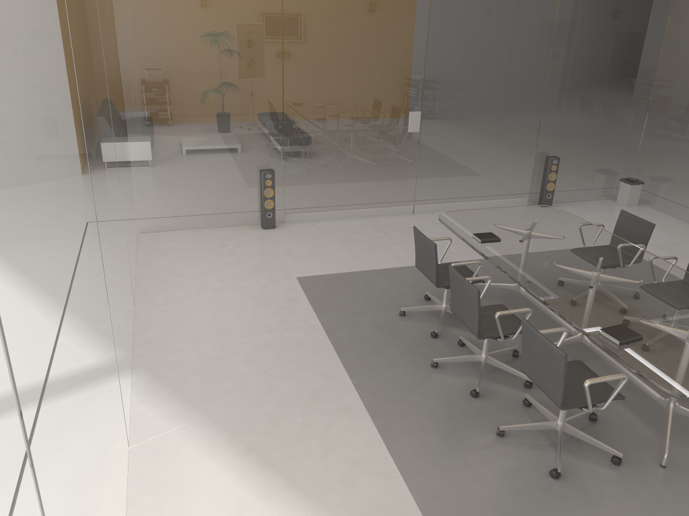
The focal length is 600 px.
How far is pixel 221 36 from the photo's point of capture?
6319mm

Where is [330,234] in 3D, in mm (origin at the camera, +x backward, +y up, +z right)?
(-7039, 282, -171)

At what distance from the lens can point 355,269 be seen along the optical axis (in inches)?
241

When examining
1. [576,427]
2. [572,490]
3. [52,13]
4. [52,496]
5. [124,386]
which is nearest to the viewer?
[52,496]

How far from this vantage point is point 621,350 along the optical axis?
3433 millimetres

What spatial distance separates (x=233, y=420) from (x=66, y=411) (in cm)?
214

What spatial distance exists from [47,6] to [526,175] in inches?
273

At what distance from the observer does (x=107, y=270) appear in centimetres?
331

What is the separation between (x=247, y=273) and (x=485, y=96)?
3807 millimetres

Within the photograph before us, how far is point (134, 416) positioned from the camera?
388 cm

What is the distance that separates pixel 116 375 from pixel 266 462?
101 centimetres

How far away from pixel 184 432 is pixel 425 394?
1640mm

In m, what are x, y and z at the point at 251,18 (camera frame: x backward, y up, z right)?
(-6.34, 2.55, -0.98)

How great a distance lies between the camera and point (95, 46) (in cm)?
385

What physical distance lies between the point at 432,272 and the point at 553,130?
4.18 m

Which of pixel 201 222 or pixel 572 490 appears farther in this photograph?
pixel 201 222

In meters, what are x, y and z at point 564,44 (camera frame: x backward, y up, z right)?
(-7.52, 2.69, 2.77)

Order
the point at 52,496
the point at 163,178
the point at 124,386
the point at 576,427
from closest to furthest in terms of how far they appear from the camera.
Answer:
the point at 52,496, the point at 124,386, the point at 576,427, the point at 163,178

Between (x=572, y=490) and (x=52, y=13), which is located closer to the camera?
(x=52, y=13)

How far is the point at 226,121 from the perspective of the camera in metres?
6.67

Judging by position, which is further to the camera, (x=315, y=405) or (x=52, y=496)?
(x=315, y=405)

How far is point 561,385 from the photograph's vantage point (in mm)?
3336

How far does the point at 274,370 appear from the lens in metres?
4.41
